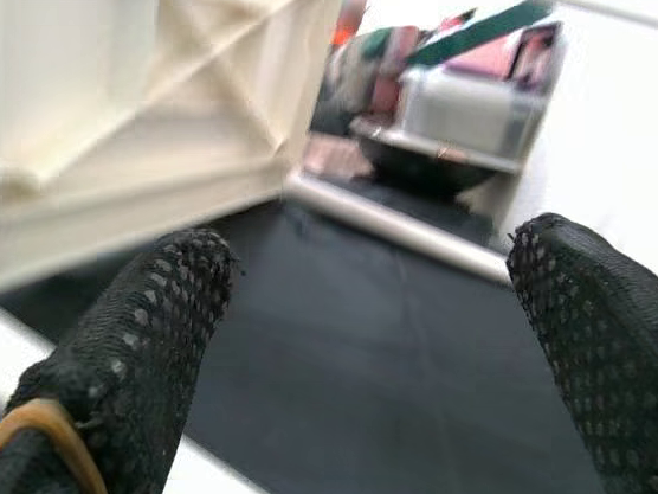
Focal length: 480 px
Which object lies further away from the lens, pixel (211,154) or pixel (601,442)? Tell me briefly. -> Out of pixel (211,154) and pixel (601,442), the one further from the camera is pixel (211,154).
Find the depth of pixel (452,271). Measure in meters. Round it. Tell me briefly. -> From where the picture was taken, pixel (452,271) is about 0.61 m away.
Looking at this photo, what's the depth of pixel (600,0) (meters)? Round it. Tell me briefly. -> Pixel (600,0) sits 0.50 m from the camera.
